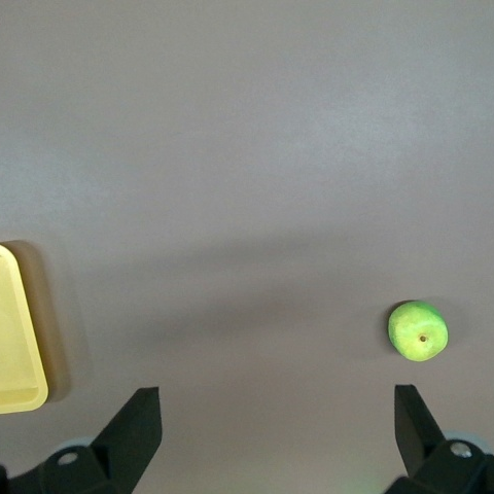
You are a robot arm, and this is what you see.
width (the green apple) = 7.6 cm
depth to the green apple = 53.9 cm
